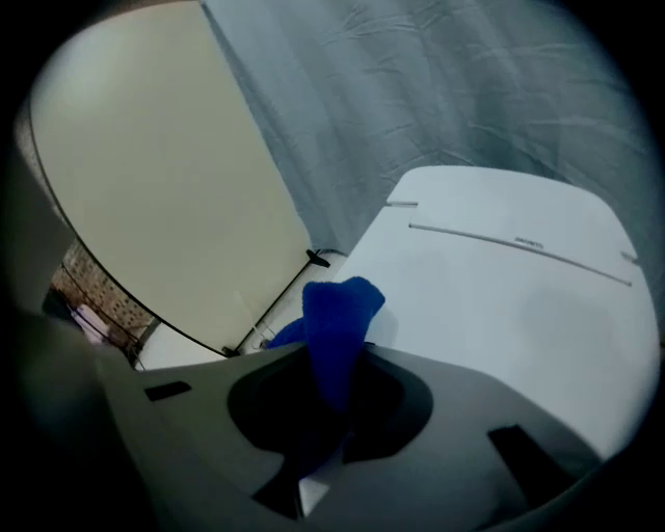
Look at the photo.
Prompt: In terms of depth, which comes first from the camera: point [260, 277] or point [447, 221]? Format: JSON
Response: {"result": "point [447, 221]"}

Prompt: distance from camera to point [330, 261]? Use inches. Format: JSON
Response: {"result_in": 37.1}

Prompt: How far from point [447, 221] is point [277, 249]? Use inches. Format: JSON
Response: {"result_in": 30.8}

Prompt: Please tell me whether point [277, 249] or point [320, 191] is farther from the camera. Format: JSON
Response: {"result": "point [277, 249]"}

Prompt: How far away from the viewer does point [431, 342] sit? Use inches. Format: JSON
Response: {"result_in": 3.6}

